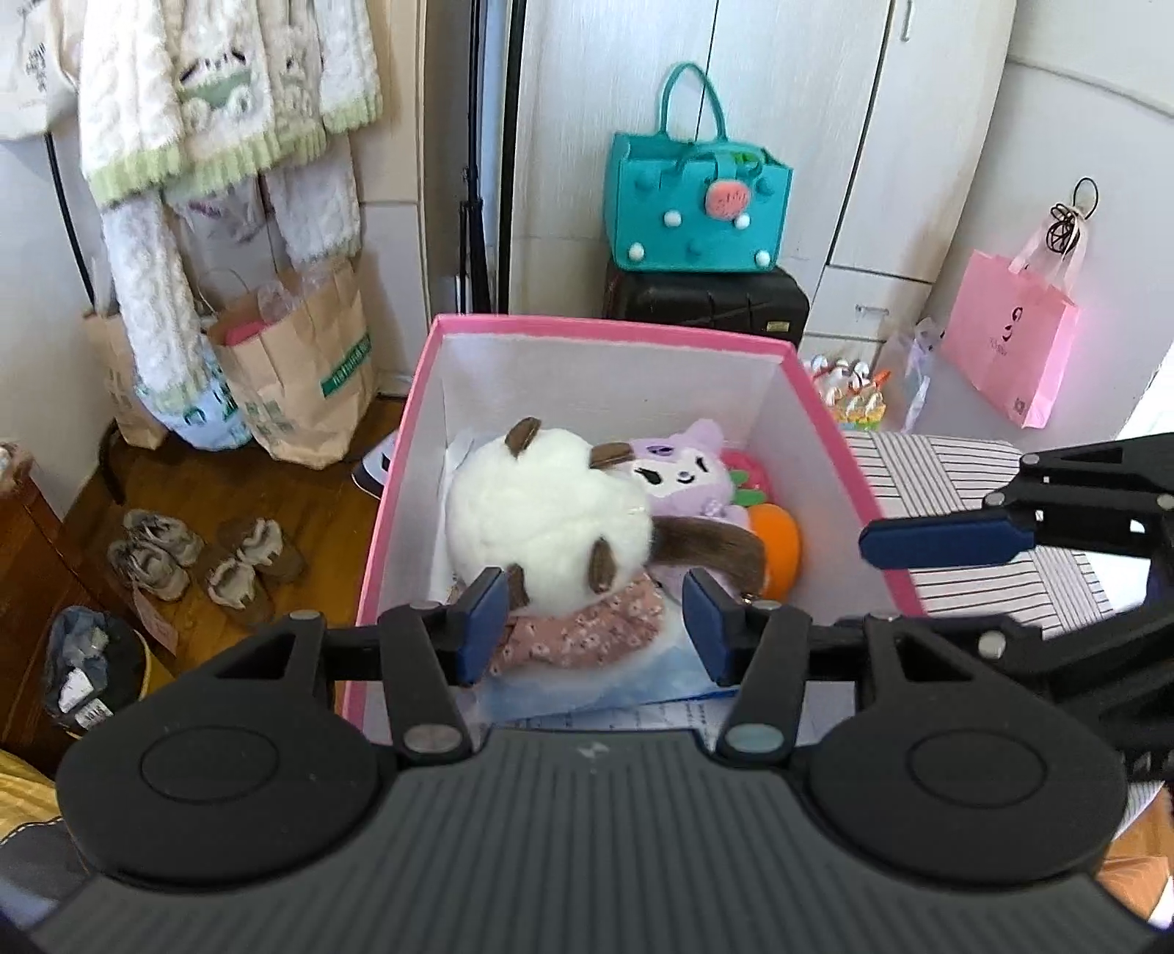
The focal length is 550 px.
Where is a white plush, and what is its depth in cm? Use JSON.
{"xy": [536, 511], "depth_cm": 19.5}
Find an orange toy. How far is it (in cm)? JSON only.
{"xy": [780, 521], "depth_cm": 27.8}
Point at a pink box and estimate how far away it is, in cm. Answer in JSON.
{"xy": [593, 379], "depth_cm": 31.4}
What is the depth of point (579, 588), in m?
0.195
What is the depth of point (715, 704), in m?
0.250
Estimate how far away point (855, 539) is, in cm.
23.0
